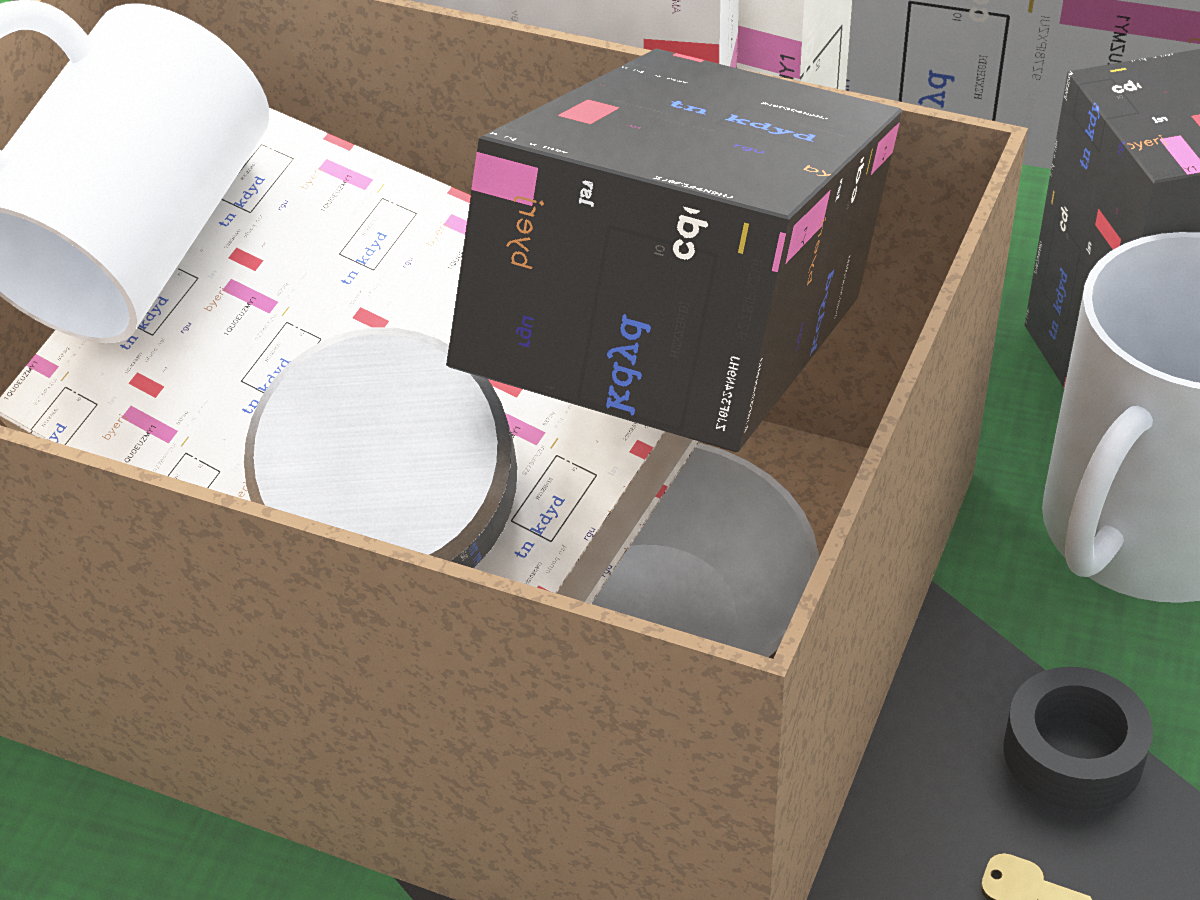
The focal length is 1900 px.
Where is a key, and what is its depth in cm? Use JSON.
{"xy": [1021, 882], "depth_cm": 63.6}
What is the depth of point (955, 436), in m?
0.690
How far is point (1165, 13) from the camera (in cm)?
113.9
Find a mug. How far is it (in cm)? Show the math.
Location: (1133, 425)
Endpoints: (1121, 246), (1121, 592)
Size in pixels = 592 − 246 = 346 px
True size ≈ 13.2 cm
Depth = focal length × true size / size in pixels = 1900 × 13.2 / 346 = 72.5 cm
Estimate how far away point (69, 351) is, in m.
0.698
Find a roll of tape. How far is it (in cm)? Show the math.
Location: (1066, 771)
Endpoints: (1008, 719), (1146, 758)
Size in pixels = √((1146 − 1008)² + (758 − 719)²) = 143 px
True size ≈ 4.8 cm
Depth = focal length × true size / size in pixels = 1900 × 4.8 / 143 = 63.8 cm
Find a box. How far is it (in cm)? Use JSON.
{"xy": [669, 242], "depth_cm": 52.2}
